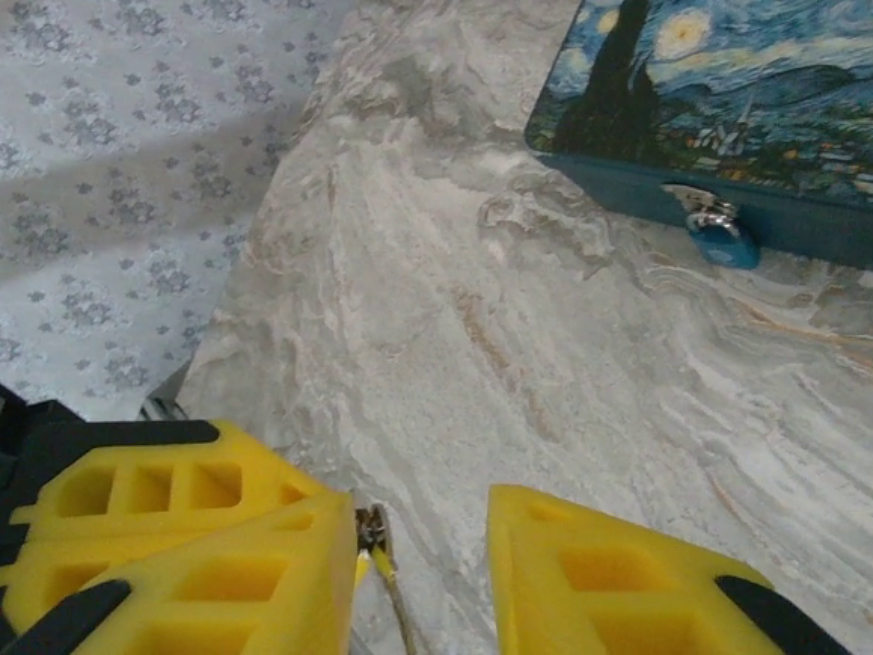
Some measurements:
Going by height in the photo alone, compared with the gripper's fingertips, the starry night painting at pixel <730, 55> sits higher.
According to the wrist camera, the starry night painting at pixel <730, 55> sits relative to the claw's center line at 0.06 m up.
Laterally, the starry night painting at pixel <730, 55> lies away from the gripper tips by 0.12 m right.
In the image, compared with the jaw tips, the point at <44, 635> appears lower.
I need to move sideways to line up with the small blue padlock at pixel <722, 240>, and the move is 0.13 m right.
